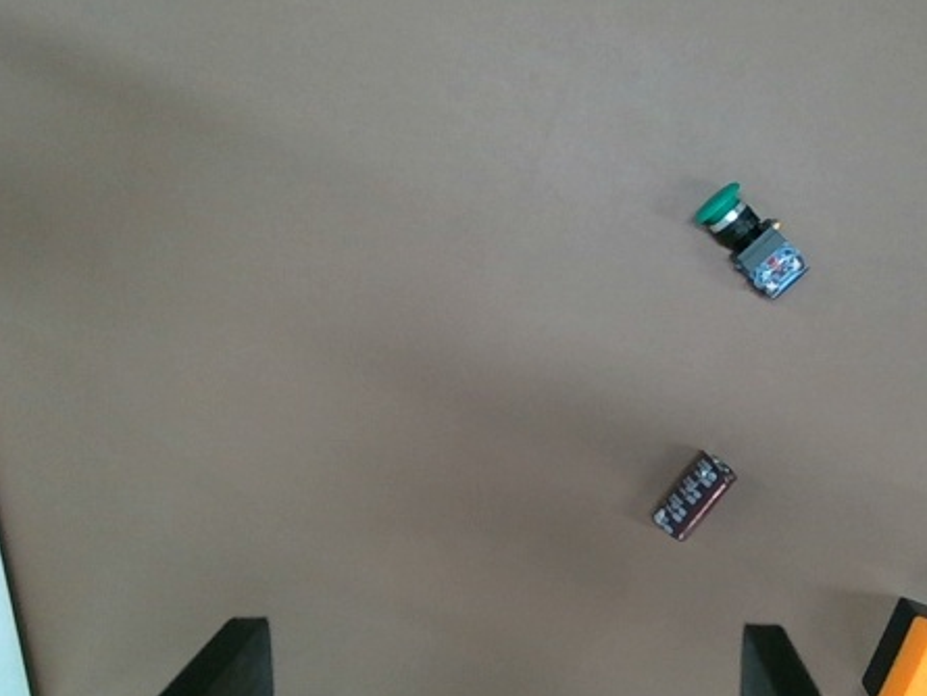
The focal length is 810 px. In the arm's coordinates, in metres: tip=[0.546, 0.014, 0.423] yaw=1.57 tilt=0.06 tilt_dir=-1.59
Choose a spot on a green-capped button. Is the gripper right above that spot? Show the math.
Green-capped button: at (748, 240)
Spot straight below the gripper: (581, 365)
Error right in the image ≈ 0.117 m
Error up in the image ≈ 0.088 m
Image right, in the arm's axes = (cos(yaw), sin(yaw)) = (cos(1.57), sin(1.57)) = (0.001, 1.000)
Image up, in the arm's axes = (-sin(yaw), cos(yaw)) = (-1.000, 0.001)
Move = error right · image right + error up · image up = 0.117 · (0.001, 1.000) + 0.088 · (-1.000, 0.001) = (-0.088, 0.117) m
Goal = tip + move = (0.546, 0.014) + (-0.088, 0.117) = (0.458, 0.131) m
Length of the move = √((-0.088)² + 0.117²) = 0.146 m
Lined up (within 0.02 m)? 0.146 ≥ 0.02, so no
